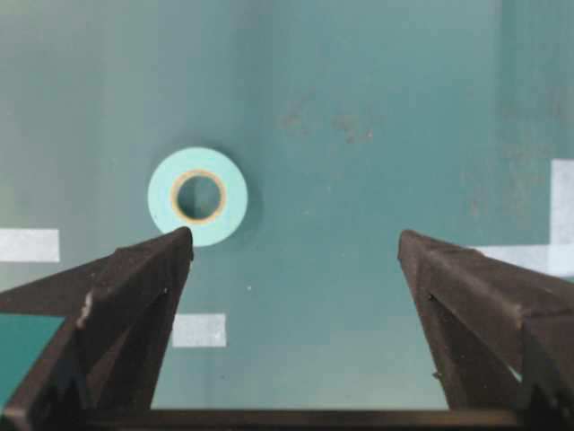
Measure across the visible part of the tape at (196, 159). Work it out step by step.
Physical span ≈ 5.5 cm
Edges: (151, 175), (245, 214)
Span in pixels = √((245 - 151)² + (214 - 175)²) = 102 px
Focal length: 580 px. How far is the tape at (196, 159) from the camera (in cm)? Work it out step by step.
Distance from the camera = focal length · physical span / span in pixels = 580 · 5.5 / 102 = 31.3 cm
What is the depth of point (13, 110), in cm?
32.8
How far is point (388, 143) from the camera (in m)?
0.330
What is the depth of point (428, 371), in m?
0.328
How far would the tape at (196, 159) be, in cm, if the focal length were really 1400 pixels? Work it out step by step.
Distance from the camera = focal length · physical span / span in pixels = 1400 · 5.5 / 102 = 75.5 cm
